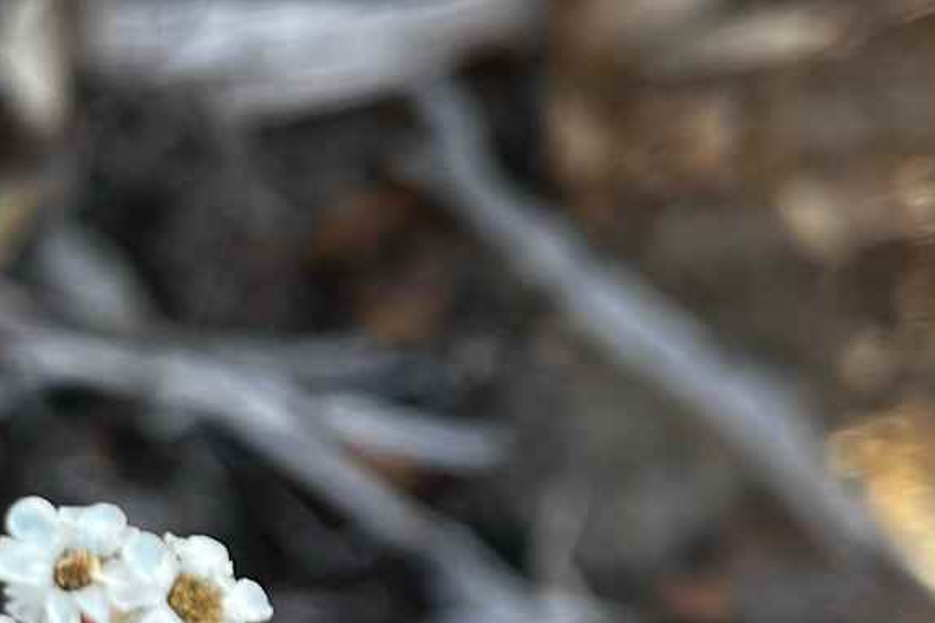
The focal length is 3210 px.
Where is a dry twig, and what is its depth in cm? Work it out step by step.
Location: (645, 331)
Opposite edges: (421, 113), (898, 561)
Size in the image = sqrt((898 - 421)^2 + (561 - 113)^2) = 654 px
Real size: about 8.6 cm
Depth = focal length * real size / size in the image = 3210 * 8.6 / 654 = 42.2 cm
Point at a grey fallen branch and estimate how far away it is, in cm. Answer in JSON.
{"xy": [128, 50], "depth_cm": 42.2}
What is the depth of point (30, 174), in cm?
41.6
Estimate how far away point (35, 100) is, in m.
0.410
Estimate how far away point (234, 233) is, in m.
0.427
